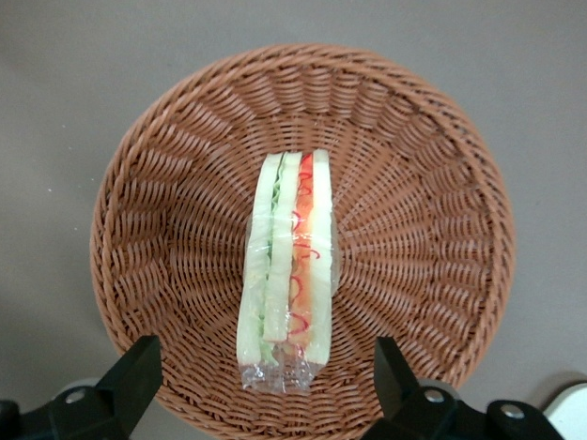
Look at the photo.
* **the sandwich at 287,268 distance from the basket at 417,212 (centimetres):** 13.5
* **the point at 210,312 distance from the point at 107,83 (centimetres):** 19.9
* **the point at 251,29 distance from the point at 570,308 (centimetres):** 36.0
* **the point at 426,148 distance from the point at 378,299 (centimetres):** 12.5
